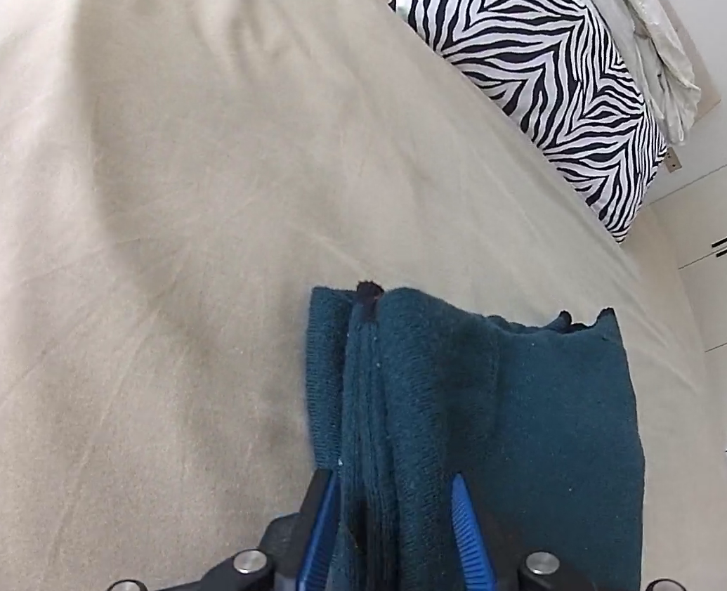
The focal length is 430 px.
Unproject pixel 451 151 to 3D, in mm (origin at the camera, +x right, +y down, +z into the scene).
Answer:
(74, -128, 357)

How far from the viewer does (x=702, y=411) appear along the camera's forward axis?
27.32 inches

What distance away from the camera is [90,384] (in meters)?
0.11

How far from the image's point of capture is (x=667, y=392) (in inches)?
21.20

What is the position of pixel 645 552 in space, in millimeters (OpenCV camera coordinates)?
(286, 248, 307)

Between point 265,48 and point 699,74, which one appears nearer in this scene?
point 265,48

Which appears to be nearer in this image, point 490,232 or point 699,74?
point 490,232

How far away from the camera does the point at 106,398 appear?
4.45 inches

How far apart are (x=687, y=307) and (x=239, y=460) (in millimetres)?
1278

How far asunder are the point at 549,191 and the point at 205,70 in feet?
1.47

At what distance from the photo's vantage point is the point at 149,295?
0.452 feet

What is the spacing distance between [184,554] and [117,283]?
3.57 inches

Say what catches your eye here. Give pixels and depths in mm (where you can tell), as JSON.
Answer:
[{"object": "bed", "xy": [78, 235], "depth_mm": 127}, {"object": "small garment", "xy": [486, 417]}, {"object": "zebra-striped pillow", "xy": [542, 66], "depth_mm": 541}]

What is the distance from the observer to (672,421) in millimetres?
510

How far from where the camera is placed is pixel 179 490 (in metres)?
0.11

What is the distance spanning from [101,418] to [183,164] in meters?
0.11

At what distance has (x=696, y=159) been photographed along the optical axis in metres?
1.79

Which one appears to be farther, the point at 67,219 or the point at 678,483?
the point at 678,483
